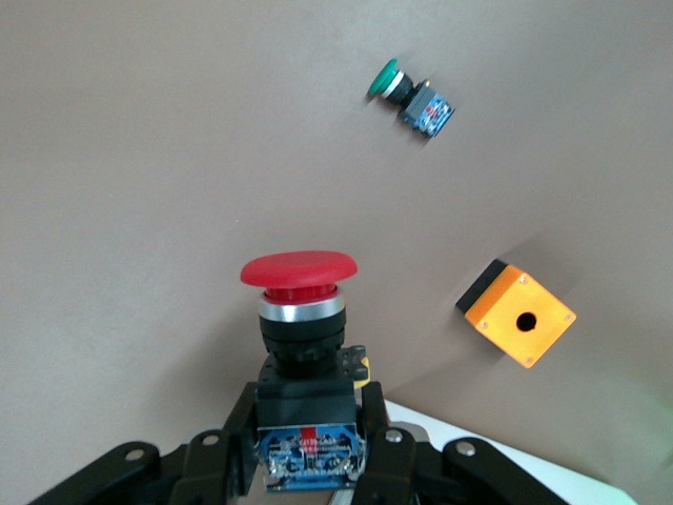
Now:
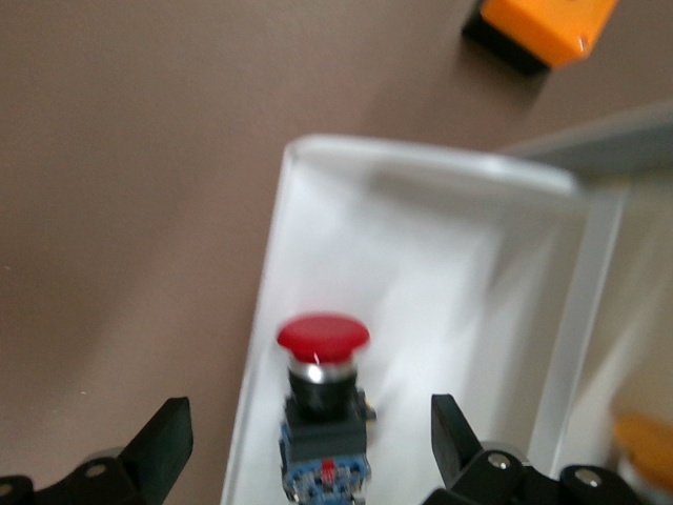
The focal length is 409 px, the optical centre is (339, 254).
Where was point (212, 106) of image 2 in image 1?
hidden
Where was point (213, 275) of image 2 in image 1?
hidden
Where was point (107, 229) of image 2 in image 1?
[187, 392]
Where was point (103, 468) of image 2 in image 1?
on the gripper
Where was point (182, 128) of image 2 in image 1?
[246, 341]
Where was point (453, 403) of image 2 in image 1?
on the gripper
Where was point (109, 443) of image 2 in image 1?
out of view
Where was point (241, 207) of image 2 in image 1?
hidden
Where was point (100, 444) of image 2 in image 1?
out of view
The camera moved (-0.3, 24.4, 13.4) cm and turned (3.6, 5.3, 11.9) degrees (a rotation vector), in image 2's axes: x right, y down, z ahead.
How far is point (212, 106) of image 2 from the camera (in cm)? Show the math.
Same point in image 1: hidden, so can't triangulate
Depth by eye ≈ 30.7 cm
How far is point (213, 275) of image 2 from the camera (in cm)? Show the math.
Same point in image 1: hidden, so can't triangulate
Depth by eye ≈ 32.5 cm
